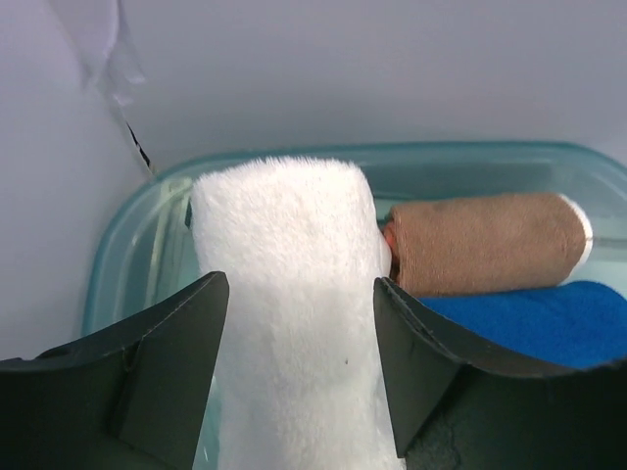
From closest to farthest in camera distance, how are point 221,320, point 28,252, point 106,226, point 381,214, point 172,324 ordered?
point 172,324 → point 221,320 → point 28,252 → point 106,226 → point 381,214

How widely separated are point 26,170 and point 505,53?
0.230 m

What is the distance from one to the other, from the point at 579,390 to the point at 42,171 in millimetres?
213

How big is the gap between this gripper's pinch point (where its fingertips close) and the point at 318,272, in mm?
46

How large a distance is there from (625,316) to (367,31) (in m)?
0.239

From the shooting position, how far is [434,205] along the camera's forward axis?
0.860 feet

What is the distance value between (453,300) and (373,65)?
0.138 m

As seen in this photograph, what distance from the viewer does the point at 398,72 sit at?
201 mm

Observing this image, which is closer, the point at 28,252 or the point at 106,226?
the point at 28,252

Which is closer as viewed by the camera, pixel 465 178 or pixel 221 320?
pixel 221 320

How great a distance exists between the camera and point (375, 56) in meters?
0.191

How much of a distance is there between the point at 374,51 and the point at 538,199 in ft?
0.521

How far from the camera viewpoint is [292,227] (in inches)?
7.78

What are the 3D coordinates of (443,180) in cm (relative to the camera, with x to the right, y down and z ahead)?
(9.1, -4.1, 26.6)

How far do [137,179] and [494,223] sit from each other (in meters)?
0.245

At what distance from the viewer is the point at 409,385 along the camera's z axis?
0.093 m

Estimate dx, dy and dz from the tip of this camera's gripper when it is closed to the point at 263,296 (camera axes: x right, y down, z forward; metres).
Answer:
(-0.019, 0.011, 0.042)

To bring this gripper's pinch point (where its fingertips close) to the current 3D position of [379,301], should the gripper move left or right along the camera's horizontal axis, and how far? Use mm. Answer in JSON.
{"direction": "right", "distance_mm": 29}

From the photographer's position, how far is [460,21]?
0.172m

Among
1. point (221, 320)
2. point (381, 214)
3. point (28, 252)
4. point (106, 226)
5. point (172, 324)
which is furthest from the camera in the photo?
point (381, 214)

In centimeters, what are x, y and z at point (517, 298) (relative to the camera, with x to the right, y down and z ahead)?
(13.0, 3.7, 24.2)

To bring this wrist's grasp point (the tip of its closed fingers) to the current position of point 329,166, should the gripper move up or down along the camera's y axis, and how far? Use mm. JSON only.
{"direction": "up", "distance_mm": 57}

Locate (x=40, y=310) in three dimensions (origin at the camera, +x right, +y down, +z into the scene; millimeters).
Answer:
(-131, 34, 184)

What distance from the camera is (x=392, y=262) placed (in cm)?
25.0

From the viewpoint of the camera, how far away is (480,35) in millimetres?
178

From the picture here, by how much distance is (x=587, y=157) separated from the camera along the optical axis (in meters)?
0.253

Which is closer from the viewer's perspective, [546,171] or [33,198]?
[33,198]
